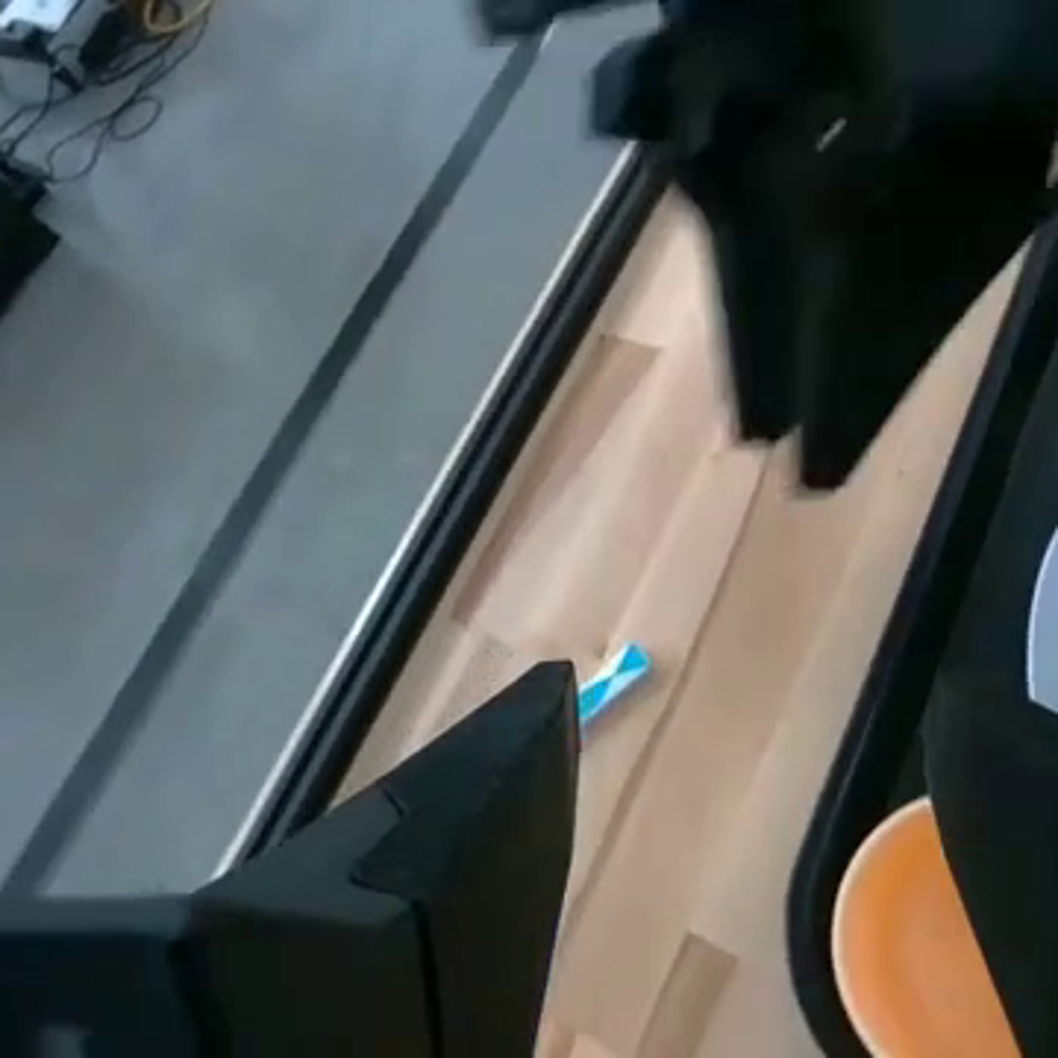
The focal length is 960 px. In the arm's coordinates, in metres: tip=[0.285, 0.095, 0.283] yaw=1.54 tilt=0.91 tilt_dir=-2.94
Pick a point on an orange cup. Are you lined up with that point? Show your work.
Orange cup: at (909, 959)
Spot straight below the gripper: (910, 935)
Gap right in the picture ≈ -0.001 m
Gap up in the picture ≈ -0.007 m
Picture right, in the arm's axes = (cos(yaw), sin(yaw)) = (cos(1.54), sin(1.54)) = (0.031, 1.000)
Picture up, in the arm's axes = (-sin(yaw), cos(yaw)) = (-1.000, 0.031)
Move = gap right × picture right + gap up × picture up = -0.001 × (0.031, 1.000) + (-0.007) × (-1.000, 0.031) = (0.007, -0.001) m
Goal = tip + move = (0.285, 0.095) + (0.007, -0.001) = (0.292, 0.094) m
Distance to move = √(0.007² + (-0.001)²) = 0.007 m
Lined up (within 0.02 m)? 0.007 < 0.02, so yes
